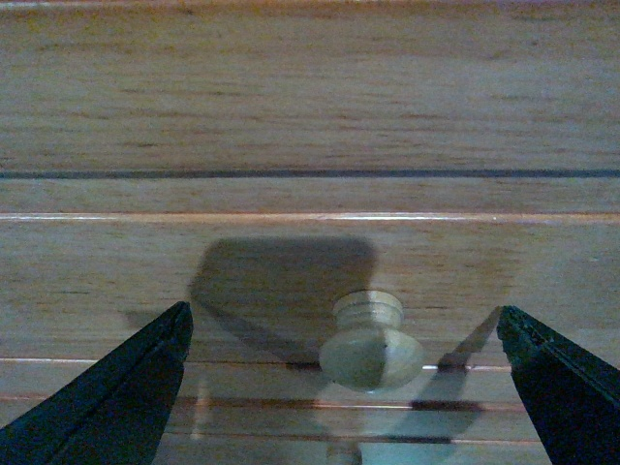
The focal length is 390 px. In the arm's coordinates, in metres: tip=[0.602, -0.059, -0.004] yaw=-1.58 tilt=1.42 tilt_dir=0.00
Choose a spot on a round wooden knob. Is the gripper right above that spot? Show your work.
Round wooden knob: pixel (371, 345)
Going straight down, the gripper lands at: (343, 319)
Offset right in the image: about 0.005 m
Offset up in the image: about -0.014 m
Image right, in the arm's axes = (cos(yaw), sin(yaw)) = (cos(-1.58), sin(-1.58)) = (-0.009, -1.000)
Image up, in the arm's axes = (-sin(yaw), cos(yaw)) = (1.000, -0.009)
Move = offset right * image right + offset up * image up = 0.005 * (-0.009, -1.000) + (-0.014) * (1.000, -0.009) = (-0.014, -0.005) m
Goal = tip + move = (0.602, -0.059) + (-0.014, -0.005) = (0.588, -0.064) m
Length of the move = sqrt((-0.014)^2 + (-0.005)^2) = 0.015 m
Lined up (within 0.02 m)? 0.015 < 0.02, so yes
